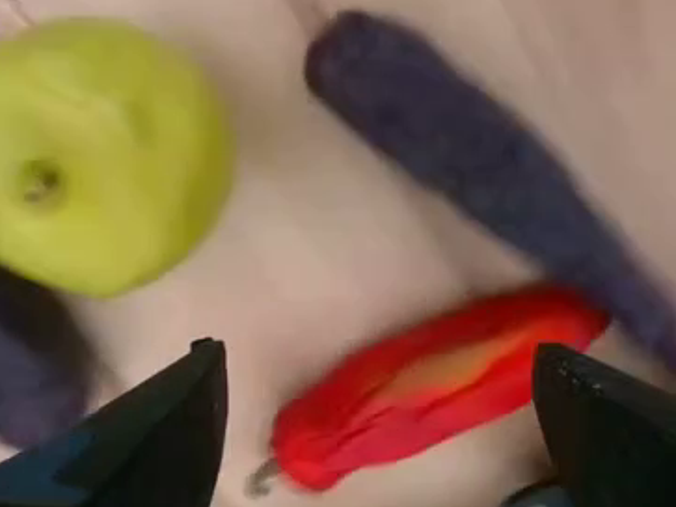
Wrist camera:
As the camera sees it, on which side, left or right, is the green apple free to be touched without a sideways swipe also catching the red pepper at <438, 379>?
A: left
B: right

A

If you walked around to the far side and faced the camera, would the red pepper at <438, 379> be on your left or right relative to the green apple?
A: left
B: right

A

